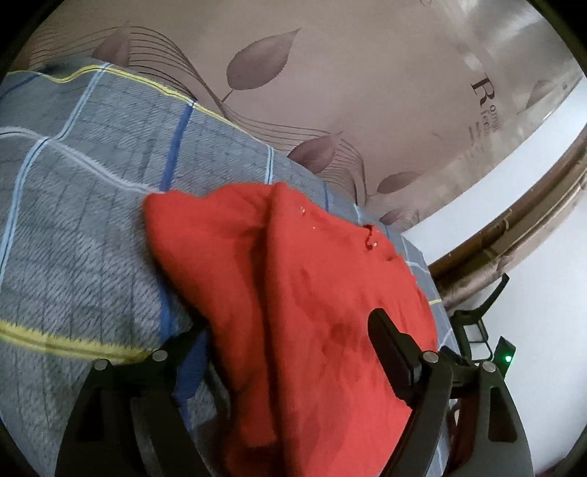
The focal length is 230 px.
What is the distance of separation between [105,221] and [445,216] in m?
0.714

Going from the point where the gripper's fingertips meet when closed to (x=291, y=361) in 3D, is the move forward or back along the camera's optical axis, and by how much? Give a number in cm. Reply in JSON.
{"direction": "back", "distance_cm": 3.4}

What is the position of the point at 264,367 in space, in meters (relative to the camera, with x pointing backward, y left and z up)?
(-0.093, 0.014, -0.055)

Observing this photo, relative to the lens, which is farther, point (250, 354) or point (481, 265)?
point (481, 265)

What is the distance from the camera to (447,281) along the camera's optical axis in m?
1.095

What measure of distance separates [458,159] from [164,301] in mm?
499

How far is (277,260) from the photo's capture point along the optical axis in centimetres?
12.5

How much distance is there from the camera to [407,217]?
0.493m

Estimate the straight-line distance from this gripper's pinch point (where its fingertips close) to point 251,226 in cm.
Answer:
5.7

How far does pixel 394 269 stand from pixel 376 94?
24.4 centimetres

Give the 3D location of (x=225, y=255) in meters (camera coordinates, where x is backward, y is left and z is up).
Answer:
(-0.118, 0.037, -0.004)

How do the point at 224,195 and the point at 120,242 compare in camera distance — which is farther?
the point at 224,195

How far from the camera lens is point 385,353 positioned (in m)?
0.092

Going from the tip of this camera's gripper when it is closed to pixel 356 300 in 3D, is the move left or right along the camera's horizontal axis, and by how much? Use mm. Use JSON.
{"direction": "right", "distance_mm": 53}

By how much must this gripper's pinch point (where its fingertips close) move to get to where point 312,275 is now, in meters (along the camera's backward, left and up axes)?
(-0.027, -0.013, 0.015)

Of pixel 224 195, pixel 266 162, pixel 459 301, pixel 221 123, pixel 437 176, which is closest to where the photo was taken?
pixel 224 195

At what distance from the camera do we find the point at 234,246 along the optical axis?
0.127 meters

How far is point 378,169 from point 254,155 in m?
0.206

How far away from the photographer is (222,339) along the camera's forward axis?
9.4cm

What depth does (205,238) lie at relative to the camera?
11.7cm

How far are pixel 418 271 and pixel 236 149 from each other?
0.523 metres

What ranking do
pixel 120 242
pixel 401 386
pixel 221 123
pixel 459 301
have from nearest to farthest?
1. pixel 401 386
2. pixel 120 242
3. pixel 221 123
4. pixel 459 301

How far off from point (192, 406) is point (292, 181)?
23.8 centimetres

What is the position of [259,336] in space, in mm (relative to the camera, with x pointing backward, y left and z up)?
(-101, 16, -42)

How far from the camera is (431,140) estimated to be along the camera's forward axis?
0.877 feet

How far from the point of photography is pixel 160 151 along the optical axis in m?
0.141

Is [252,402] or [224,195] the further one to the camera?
[224,195]
